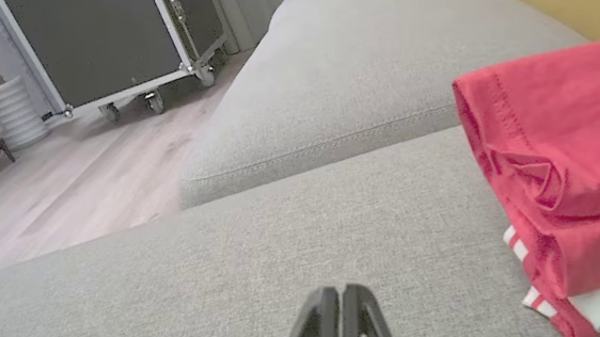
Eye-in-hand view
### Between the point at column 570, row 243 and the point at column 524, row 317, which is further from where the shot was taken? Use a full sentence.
Of the point at column 524, row 317 and the point at column 570, row 243, the one farther from the camera is the point at column 524, row 317.

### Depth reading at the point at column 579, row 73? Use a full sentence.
Seen from the camera, the point at column 579, row 73 lies at a depth of 22.2 cm.

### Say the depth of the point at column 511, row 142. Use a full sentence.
The distance between the camera and the point at column 511, row 142 comes out to 22.3 cm.

